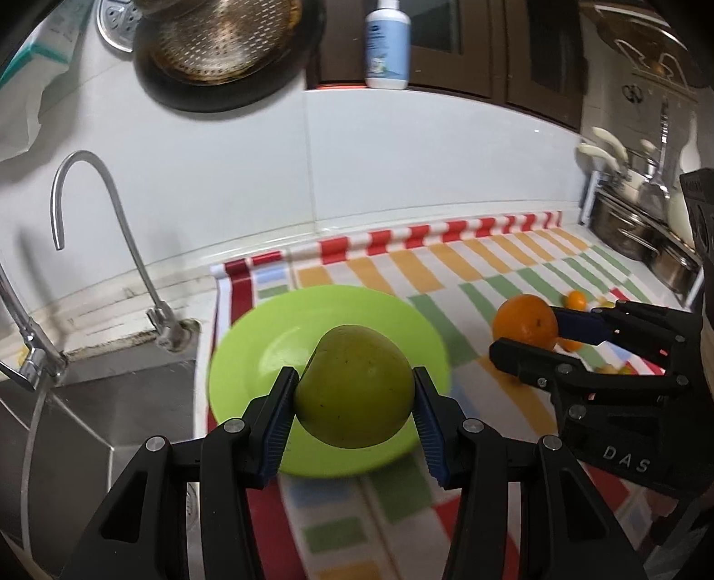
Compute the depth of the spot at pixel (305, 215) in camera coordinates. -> approximately 38.0cm
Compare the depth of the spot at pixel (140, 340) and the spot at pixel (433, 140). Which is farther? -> the spot at pixel (433, 140)
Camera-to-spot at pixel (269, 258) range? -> approximately 37.0cm
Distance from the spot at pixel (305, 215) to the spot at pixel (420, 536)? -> approximately 38.7cm
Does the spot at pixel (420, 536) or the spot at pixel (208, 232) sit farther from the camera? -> the spot at pixel (208, 232)
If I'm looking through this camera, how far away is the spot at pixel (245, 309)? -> approximately 33.4cm
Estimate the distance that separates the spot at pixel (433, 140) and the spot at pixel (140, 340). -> approximately 52.3cm
